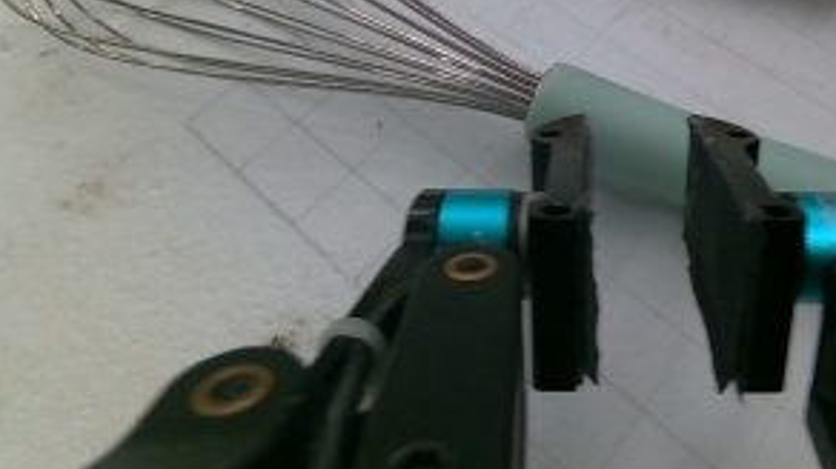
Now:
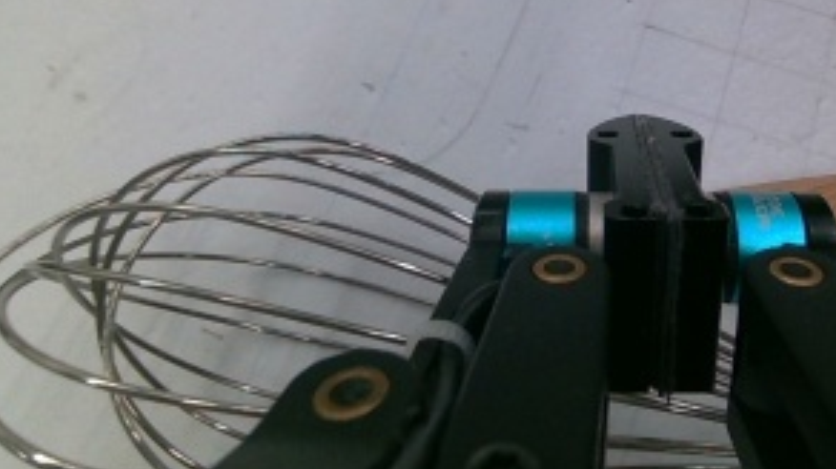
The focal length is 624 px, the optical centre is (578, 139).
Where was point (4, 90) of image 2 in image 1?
out of view
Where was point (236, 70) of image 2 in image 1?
out of view
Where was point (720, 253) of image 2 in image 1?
on the gripper
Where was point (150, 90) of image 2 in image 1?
out of view
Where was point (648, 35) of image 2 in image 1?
out of view
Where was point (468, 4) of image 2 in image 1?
out of view
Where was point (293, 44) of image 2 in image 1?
out of view
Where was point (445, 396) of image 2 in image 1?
on the gripper
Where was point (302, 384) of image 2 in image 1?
on the gripper
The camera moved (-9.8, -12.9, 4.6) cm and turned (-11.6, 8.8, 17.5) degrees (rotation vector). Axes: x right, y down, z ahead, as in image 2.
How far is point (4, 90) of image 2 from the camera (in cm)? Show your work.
In image 1: out of view, so can't triangulate
Depth ≈ 15.4 cm
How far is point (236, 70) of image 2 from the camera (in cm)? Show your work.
In image 1: out of view, so can't triangulate
Depth ≈ 15.7 cm
